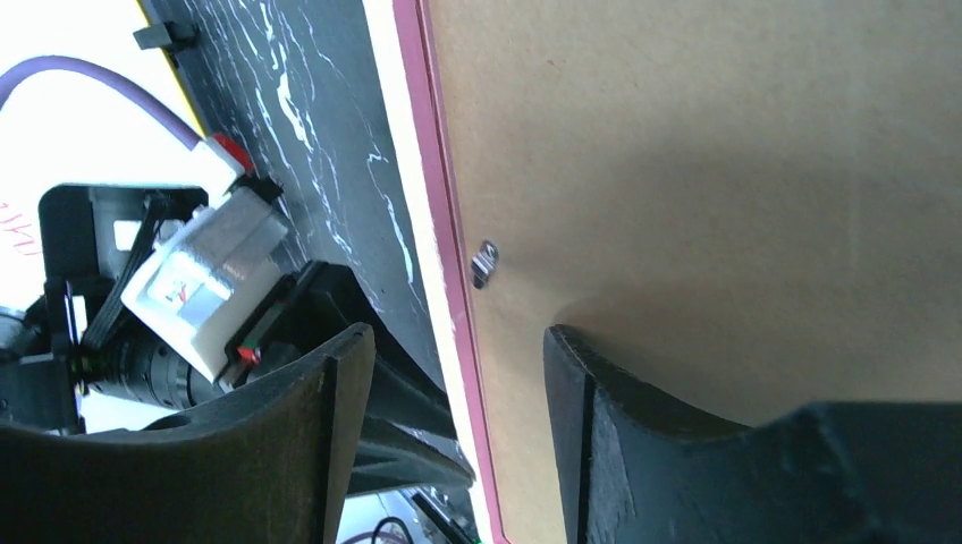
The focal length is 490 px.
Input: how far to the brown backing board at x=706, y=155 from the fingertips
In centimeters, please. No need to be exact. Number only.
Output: 9
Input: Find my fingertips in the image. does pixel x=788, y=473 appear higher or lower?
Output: lower
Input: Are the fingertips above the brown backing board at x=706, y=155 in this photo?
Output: no
